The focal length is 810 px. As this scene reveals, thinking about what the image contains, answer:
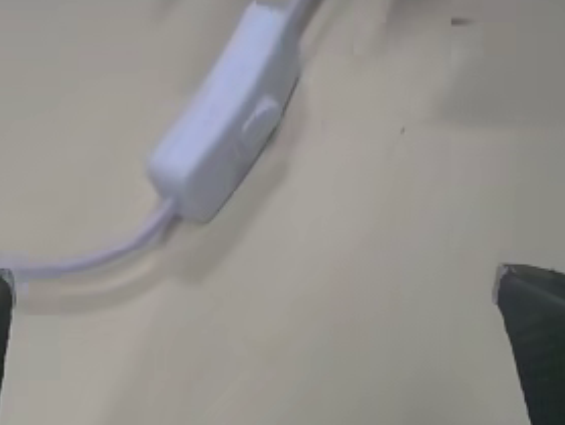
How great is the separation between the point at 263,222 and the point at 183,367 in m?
0.044

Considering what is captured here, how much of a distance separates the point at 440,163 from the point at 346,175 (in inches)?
0.94

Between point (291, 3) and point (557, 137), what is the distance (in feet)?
0.298

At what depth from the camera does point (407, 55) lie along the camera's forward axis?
234mm

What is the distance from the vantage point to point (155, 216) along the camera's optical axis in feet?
0.708

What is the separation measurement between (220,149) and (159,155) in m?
0.016

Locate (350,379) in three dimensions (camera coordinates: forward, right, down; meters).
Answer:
(0.184, 0.015, 0.038)

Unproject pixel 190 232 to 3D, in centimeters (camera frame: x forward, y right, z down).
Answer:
(21.5, -2.5, 0.5)

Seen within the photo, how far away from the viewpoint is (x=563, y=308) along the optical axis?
8.9cm

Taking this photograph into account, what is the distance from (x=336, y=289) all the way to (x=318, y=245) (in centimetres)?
1.4

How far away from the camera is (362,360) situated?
186mm

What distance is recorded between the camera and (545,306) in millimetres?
93

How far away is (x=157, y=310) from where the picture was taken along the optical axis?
205mm

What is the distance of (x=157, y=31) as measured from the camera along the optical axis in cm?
25.7

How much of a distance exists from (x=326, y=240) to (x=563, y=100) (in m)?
0.072

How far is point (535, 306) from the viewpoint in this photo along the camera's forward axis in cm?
9.6

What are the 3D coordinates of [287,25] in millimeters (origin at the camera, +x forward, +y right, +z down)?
(216, 1, -50)

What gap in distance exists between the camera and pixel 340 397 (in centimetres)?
18.2
